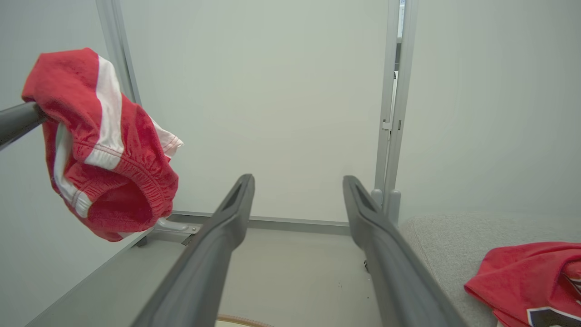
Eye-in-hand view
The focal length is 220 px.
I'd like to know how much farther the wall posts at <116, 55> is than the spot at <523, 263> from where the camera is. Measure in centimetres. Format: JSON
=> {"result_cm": 53.9}
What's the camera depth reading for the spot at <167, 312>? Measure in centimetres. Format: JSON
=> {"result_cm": 5.3}
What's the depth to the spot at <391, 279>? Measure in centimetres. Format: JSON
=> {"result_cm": 6.2}
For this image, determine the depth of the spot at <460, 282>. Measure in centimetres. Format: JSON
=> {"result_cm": 31.3}
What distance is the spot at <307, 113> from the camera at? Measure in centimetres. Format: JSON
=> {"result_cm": 80.6}
